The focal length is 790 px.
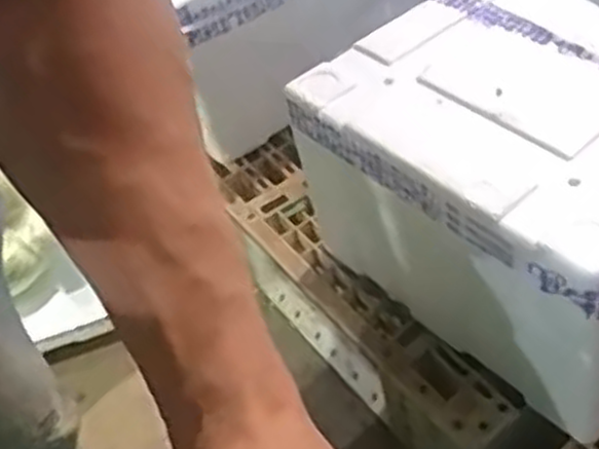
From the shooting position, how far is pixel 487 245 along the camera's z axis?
2.252 feet

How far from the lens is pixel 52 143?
1.149 feet

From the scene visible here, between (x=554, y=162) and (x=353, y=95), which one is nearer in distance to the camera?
(x=554, y=162)

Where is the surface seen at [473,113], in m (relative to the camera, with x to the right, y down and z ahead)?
(0.174, -0.110, 0.772)

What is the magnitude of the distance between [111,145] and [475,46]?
0.598 m

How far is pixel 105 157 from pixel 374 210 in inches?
20.28

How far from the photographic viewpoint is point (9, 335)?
58.8 cm

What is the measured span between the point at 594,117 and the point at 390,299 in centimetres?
35.5

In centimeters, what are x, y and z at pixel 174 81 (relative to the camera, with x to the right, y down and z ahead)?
(-5.5, -6.4, 36.1)

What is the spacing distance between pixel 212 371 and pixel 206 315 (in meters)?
0.023

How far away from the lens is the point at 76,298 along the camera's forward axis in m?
1.141

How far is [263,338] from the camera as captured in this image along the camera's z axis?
344mm

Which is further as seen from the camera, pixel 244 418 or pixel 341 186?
pixel 341 186

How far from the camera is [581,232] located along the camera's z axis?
629mm

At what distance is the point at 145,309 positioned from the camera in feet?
1.130

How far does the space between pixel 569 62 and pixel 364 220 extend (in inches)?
11.13

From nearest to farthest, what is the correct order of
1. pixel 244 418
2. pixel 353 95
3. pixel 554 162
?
pixel 244 418, pixel 554 162, pixel 353 95

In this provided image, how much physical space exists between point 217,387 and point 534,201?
0.422 metres

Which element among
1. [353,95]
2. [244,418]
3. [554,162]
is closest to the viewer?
[244,418]

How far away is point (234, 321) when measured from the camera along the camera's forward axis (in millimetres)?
339

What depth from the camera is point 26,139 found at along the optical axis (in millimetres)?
358

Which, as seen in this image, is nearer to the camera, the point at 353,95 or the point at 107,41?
the point at 107,41

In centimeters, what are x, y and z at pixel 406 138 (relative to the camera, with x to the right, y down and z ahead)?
(10.4, -8.4, 76.7)
